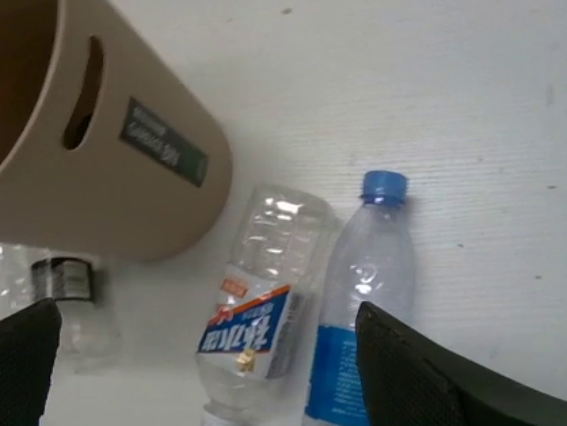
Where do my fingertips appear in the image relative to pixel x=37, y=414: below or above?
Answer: Above.
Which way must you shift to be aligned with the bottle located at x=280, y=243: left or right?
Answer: Right.
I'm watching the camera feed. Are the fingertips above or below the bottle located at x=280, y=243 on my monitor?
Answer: Below.
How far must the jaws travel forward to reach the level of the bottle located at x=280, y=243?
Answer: Approximately 20.0 cm.
